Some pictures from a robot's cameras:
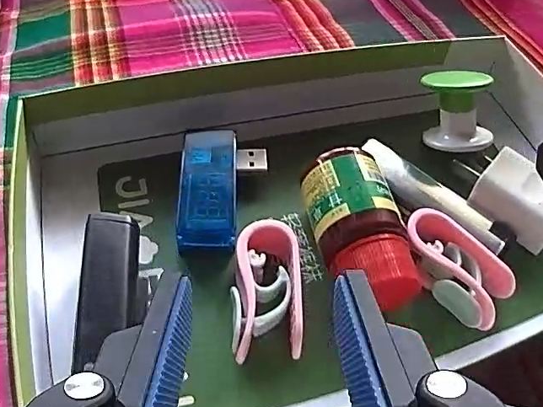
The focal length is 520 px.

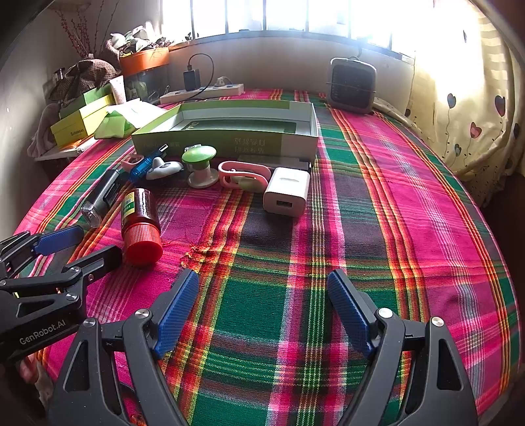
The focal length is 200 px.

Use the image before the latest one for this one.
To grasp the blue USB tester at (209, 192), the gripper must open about 2 centimetres.
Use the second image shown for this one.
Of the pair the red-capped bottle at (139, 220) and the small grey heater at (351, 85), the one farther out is the small grey heater.
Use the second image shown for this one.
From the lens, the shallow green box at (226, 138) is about 21 centimetres away.
